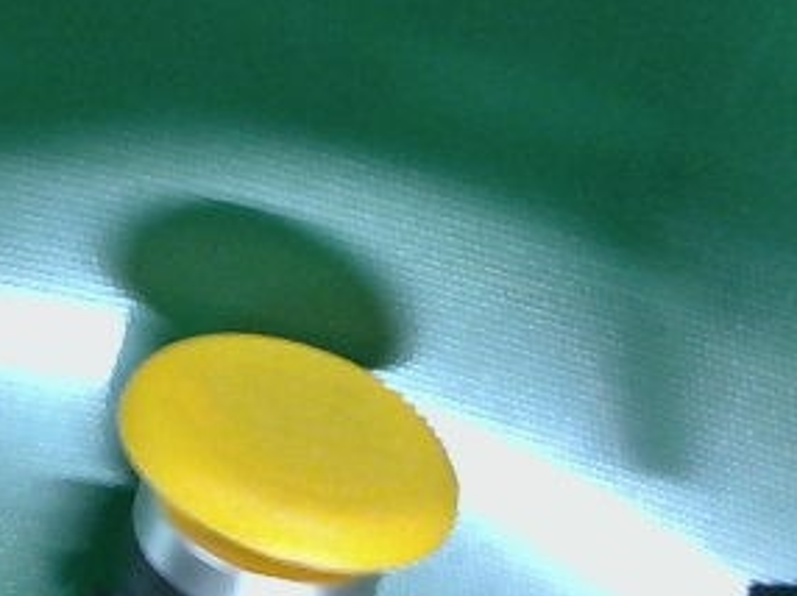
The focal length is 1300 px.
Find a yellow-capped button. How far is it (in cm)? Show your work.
Pixel: (291, 460)
Endpoints: (120, 434), (452, 475)
Apparent size = √((452 - 120)² + (475 - 434)²) = 335 px
Physical size ≈ 3.7 cm
Distance = focal length × physical size / apparent size = 1300 × 3.7 / 335 = 14.4 cm
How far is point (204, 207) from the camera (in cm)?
15.3
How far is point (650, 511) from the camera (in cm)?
16.4
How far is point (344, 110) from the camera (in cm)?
15.0
